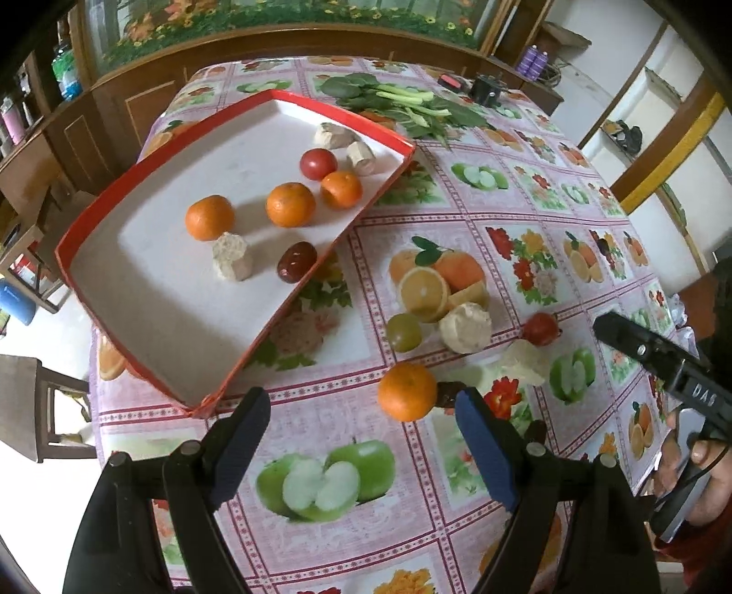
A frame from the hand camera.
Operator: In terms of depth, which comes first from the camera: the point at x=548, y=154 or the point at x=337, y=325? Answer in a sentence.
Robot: From the camera's viewpoint, the closer of the point at x=548, y=154 and the point at x=337, y=325 is the point at x=337, y=325.
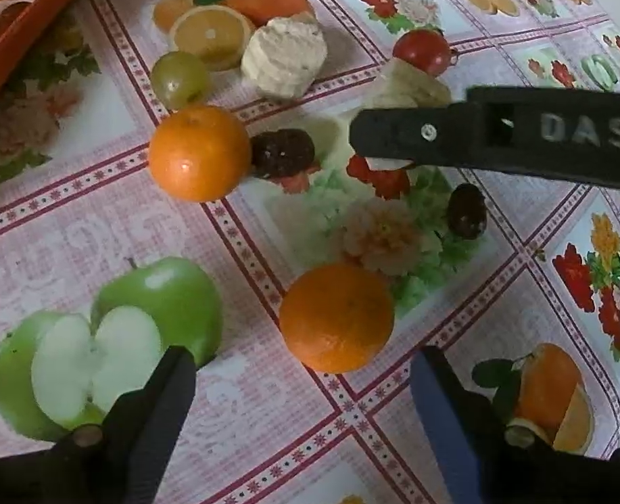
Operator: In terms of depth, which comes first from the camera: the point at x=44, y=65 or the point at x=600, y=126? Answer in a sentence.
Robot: From the camera's viewpoint, the closer of the point at x=44, y=65 and the point at x=600, y=126 is the point at x=600, y=126.
